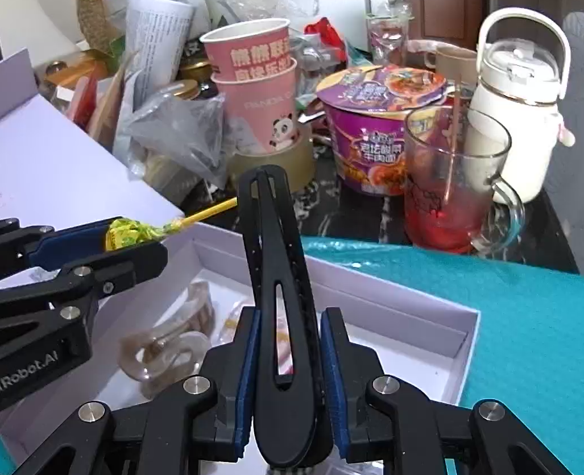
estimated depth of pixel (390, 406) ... 7 cm
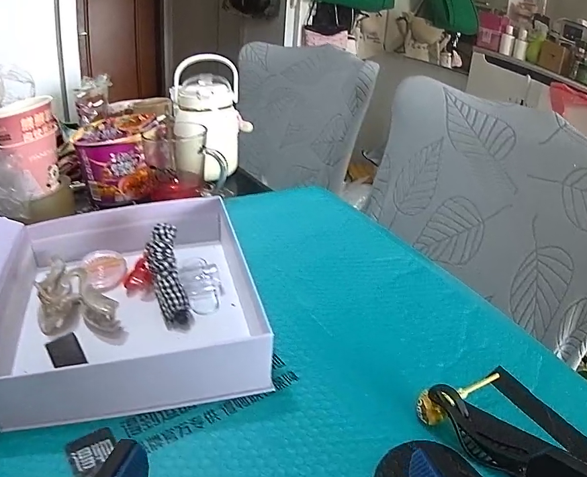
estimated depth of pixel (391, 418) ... 27 cm
